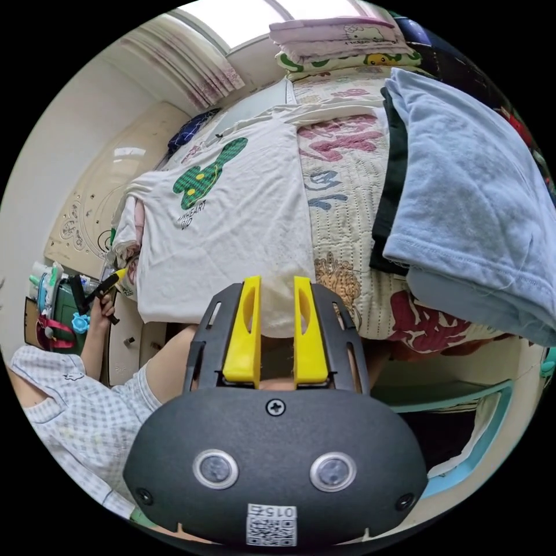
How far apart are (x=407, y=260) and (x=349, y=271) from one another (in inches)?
4.25

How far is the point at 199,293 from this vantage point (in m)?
0.36

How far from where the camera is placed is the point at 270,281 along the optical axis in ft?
0.93

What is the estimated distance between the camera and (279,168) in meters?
0.36

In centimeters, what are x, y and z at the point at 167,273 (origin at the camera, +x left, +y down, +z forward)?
(34.0, -3.0, 45.3)

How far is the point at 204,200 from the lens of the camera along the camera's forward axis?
1.542 feet

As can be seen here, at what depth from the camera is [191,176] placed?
0.60m

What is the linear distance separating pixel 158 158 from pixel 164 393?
2487 mm

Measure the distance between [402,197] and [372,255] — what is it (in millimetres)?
99

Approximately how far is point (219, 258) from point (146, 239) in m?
0.57

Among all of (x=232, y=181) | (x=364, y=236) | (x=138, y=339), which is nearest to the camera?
(x=364, y=236)

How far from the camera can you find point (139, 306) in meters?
0.51

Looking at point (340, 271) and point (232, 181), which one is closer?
point (340, 271)

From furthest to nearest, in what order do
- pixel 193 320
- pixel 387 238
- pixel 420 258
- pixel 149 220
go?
1. pixel 149 220
2. pixel 193 320
3. pixel 387 238
4. pixel 420 258

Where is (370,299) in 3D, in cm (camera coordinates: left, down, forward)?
(-15.4, 2.7, 23.4)

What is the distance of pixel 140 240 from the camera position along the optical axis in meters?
0.67

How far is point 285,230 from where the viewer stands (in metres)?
0.30

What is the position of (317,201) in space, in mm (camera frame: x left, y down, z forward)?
(-89, -168, 308)

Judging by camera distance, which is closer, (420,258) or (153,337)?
(420,258)

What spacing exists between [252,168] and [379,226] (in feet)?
1.29

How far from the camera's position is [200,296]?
355 millimetres

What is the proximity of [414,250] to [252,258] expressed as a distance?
0.862ft

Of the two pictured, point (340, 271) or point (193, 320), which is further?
point (193, 320)
